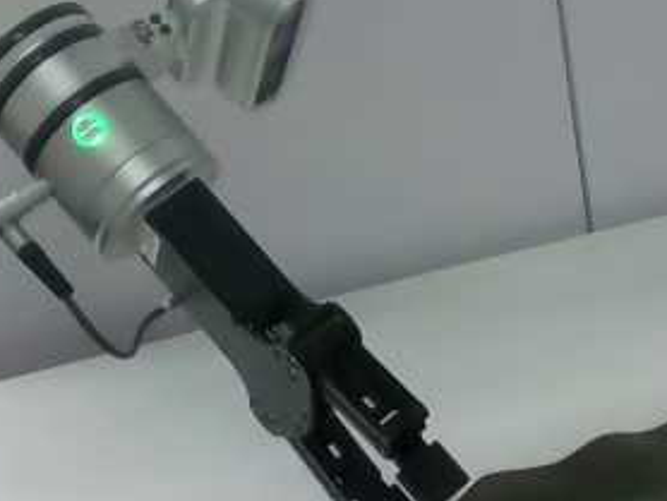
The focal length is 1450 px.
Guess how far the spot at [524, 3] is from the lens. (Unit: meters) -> Around 0.854 m.
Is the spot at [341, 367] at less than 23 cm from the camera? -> no
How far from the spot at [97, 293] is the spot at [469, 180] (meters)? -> Close to 0.232 m.
